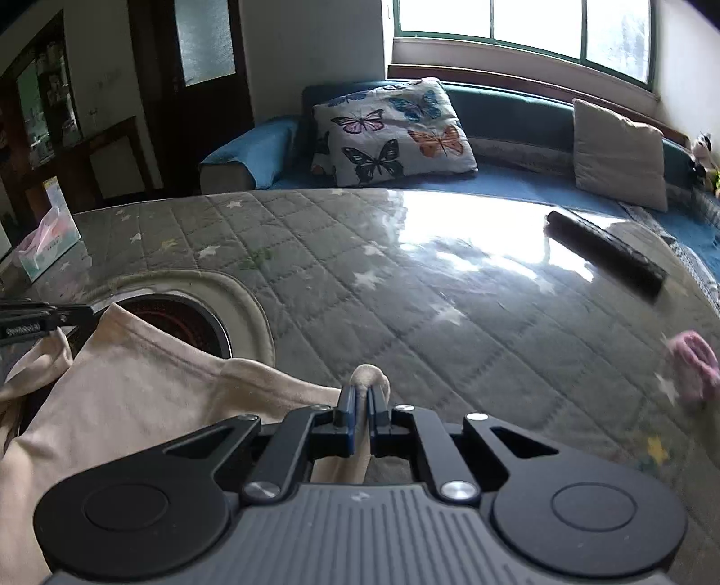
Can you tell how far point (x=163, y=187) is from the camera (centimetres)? 207.8 centimetres
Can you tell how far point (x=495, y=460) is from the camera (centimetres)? 6.6 centimetres
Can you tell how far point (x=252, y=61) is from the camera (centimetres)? 141.9 centimetres
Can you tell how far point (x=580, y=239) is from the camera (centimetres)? 30.9 centimetres
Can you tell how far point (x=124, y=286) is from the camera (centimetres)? 29.5 centimetres
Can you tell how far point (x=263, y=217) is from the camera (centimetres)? 36.9 centimetres
